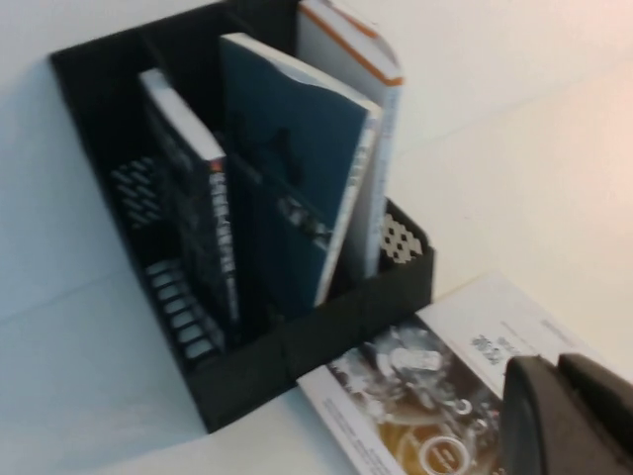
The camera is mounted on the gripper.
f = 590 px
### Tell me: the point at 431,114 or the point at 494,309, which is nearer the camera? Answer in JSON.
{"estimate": "point at 494,309"}

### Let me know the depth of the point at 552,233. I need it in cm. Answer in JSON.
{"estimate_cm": 68.0}

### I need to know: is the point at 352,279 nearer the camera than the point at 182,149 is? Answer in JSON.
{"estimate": false}

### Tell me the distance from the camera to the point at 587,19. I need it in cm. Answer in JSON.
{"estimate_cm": 85.8}

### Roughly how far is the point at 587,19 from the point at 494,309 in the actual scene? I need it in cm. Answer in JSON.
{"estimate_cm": 50.8}

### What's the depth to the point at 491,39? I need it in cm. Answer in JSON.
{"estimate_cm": 79.9}

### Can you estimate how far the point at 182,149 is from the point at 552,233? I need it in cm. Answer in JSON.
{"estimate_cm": 43.4}

